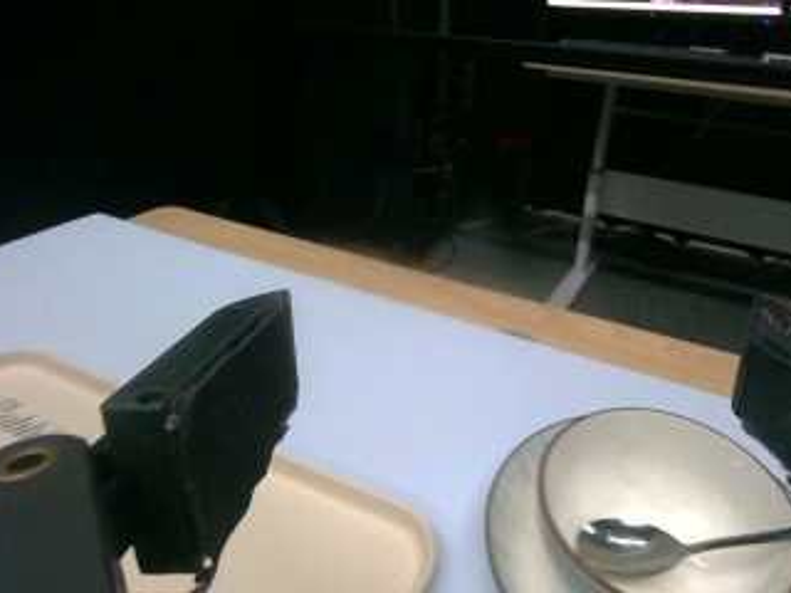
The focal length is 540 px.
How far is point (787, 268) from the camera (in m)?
2.011
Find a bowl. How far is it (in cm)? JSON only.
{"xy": [638, 465], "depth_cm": 28.6}
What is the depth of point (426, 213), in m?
2.011
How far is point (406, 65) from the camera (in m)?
1.423
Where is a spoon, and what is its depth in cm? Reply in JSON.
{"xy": [638, 542], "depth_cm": 25.6}
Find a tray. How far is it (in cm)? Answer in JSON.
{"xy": [16, 396], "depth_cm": 38.1}
